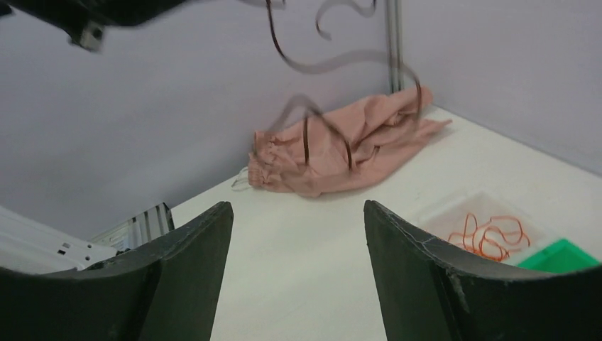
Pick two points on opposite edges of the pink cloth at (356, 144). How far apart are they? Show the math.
True size: about 44.3 cm
Edges: (248, 179), (433, 120)
Size in pixels = sqrt((433 - 248)^2 + (179 - 120)^2) = 194 px
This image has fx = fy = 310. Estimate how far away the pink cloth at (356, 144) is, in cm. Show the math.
Distance = focal length * true size / size in pixels = 310 * 44.3 / 194 = 70.8 cm
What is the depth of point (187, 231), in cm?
10.2
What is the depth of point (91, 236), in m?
0.73
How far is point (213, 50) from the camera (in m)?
0.65
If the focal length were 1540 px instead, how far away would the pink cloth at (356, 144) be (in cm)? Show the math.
Distance = focal length * true size / size in pixels = 1540 * 44.3 / 194 = 351.7 cm
